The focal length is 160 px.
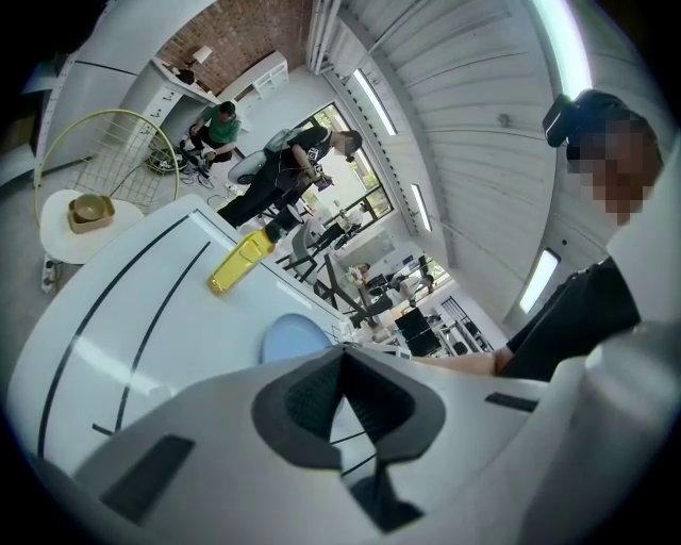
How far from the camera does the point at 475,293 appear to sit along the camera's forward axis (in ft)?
10.573

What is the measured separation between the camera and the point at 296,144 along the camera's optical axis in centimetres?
93.2

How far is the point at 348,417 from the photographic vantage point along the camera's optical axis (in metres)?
0.339

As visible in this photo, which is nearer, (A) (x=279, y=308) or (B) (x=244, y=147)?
(A) (x=279, y=308)

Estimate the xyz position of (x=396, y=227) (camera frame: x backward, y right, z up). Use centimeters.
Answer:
(-436.0, 155.6, 126.4)

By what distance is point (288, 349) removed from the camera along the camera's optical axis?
32.8cm

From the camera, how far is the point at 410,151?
8.542ft

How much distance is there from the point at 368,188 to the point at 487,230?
303.3 cm

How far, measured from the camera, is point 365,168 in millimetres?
3785

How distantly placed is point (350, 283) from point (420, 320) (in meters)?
1.415

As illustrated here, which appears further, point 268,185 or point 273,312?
point 268,185

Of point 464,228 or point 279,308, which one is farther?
point 464,228

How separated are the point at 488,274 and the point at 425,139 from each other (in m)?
2.753

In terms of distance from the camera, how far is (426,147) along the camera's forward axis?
199.8 cm

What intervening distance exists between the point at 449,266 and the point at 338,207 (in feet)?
10.974

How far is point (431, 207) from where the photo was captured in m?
2.950

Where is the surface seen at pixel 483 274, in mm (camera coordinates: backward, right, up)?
(-2737, 2982, -54)

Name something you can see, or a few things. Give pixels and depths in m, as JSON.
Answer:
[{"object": "yellow bottle", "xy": [241, 264], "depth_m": 0.233}, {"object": "plate", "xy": [292, 337], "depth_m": 0.354}]
